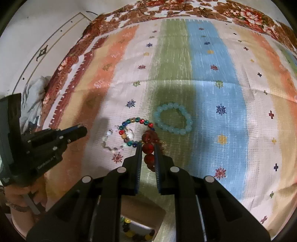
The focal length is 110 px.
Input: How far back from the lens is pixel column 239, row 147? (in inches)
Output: ~5.9 inches
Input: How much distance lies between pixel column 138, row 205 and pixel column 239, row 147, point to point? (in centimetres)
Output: ~20.7 centimetres
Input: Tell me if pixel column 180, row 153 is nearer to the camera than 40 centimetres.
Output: yes
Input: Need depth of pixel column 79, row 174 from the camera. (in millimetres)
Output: ~211 millimetres
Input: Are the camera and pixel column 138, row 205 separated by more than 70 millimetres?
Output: yes
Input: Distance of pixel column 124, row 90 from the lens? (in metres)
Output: ~0.270 metres
